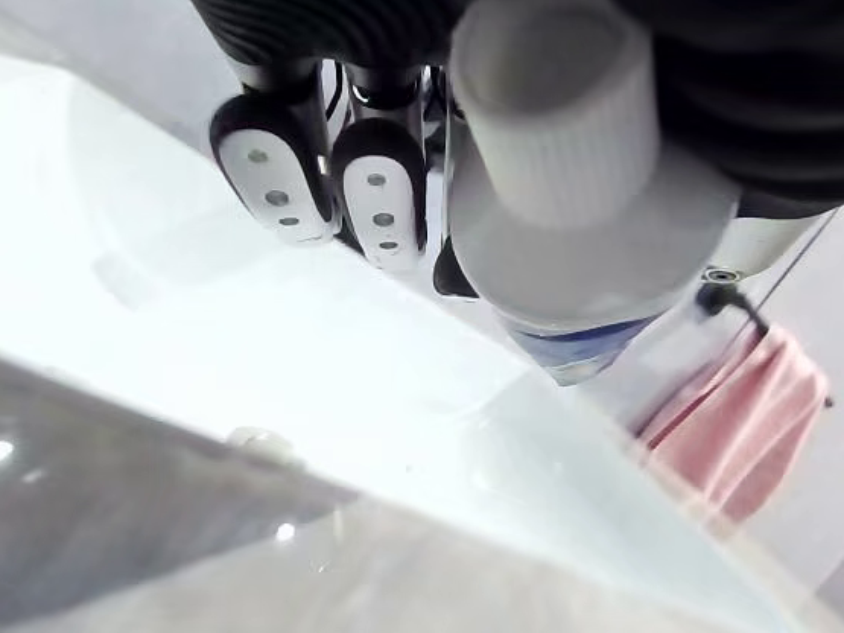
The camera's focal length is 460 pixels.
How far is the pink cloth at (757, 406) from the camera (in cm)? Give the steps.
True size ≈ 26.6 cm
Opposite edges: (689, 481), (805, 355)
Size in pixels = √((805 - 689)² + (481 - 355)²) = 171 px
Distance from the camera = focal length · true size / size in pixels = 460 · 26.6 / 171 = 71.6 cm
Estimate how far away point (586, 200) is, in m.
0.066
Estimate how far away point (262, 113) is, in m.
0.079
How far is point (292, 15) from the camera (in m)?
0.064
